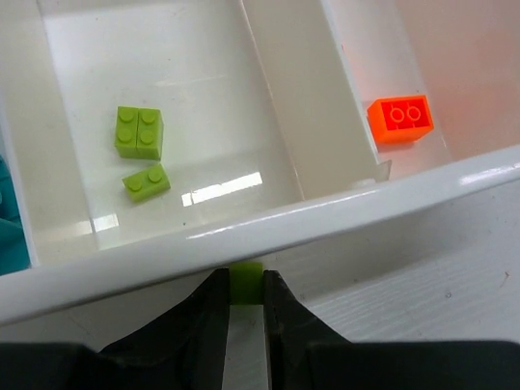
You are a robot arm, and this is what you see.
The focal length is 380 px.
> The arm sets a ruler down so it separates the block at <147, 183> from the lime green brick at <246, 274>. Which side of the ruler is the block at <147, 183> on in the image, right or left?
Left.
> If a banner gradually covered the image from the bottom up, which of the lime green brick at <246, 274> or the block at <147, 183> would be hidden first?
The lime green brick.
> If you guide a person facing the camera toward the block at <147, 183> by clock directions, with 12 straight ahead, is it closer to 3 o'clock or 9 o'clock?
3 o'clock.
> If you read the image row by row starting at the bottom edge, which of the lime green brick at <246, 274> or the block at <147, 183> comes up first?
The lime green brick.
